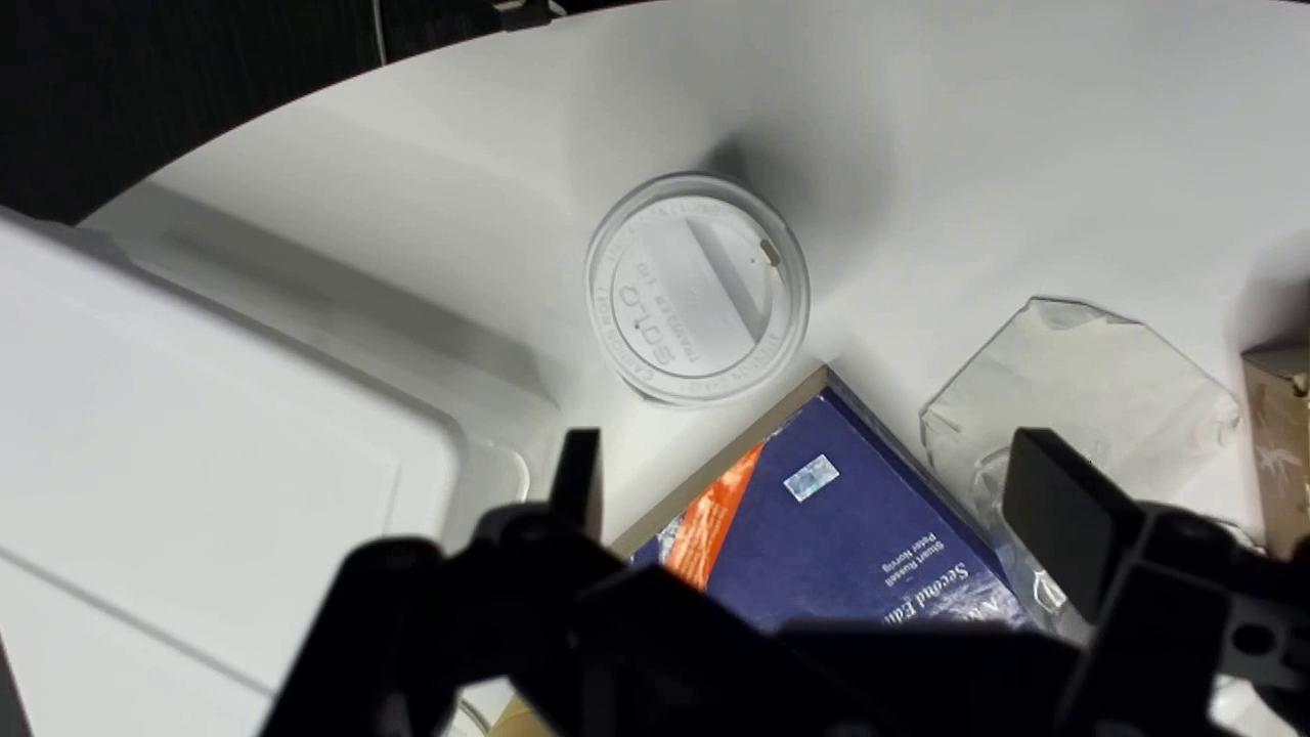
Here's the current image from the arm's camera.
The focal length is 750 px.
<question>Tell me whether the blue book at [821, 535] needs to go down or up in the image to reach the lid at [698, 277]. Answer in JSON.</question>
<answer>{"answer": "up"}</answer>
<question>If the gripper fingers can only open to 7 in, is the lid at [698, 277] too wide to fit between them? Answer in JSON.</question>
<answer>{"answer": false}</answer>
